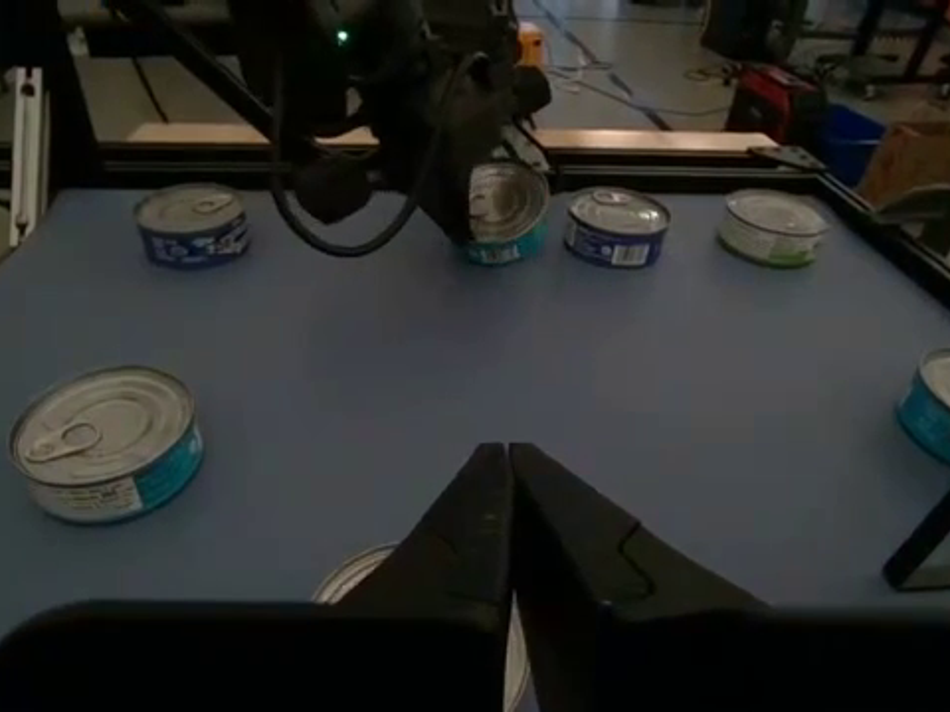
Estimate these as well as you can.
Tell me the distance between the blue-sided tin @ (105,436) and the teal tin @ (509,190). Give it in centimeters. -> 34.9 cm
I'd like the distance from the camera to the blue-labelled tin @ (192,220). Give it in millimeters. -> 491 mm
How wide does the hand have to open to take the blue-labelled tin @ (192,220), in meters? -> 0.076 m
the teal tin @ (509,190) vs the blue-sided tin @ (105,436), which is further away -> the teal tin
